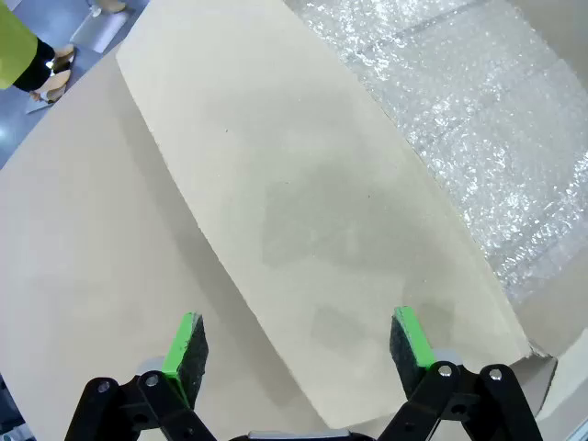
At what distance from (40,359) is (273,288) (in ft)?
0.94

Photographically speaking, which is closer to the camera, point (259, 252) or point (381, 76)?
point (259, 252)

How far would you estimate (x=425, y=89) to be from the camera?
0.759 ft

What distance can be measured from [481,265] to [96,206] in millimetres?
295

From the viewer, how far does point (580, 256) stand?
6.52 inches

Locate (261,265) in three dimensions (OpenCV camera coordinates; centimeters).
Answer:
(-1.8, 2.3, 18.6)

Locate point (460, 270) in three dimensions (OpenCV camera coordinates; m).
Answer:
(0.074, 0.020, 0.134)

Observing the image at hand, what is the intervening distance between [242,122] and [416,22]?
0.19 metres

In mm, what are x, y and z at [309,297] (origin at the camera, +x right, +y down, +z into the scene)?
(9, 38, 175)

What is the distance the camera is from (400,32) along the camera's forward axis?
0.780 ft

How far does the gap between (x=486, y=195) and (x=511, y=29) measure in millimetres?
175

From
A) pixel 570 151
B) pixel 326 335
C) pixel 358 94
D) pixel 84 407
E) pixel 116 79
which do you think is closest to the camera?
pixel 84 407

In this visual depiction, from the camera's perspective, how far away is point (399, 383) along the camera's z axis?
0.16 m

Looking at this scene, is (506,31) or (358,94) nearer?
(358,94)

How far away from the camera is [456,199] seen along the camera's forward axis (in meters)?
0.22

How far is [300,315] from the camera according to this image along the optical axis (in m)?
0.18

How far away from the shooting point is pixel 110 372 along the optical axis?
0.25 m

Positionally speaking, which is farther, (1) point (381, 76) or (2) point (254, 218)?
(1) point (381, 76)

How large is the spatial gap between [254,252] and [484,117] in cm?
20.2

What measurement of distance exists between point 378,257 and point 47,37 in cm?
241.1

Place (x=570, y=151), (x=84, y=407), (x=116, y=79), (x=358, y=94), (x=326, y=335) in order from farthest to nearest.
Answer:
(x=116, y=79) → (x=570, y=151) → (x=326, y=335) → (x=358, y=94) → (x=84, y=407)

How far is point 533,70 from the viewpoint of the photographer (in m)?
0.22

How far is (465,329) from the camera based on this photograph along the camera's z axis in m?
0.14
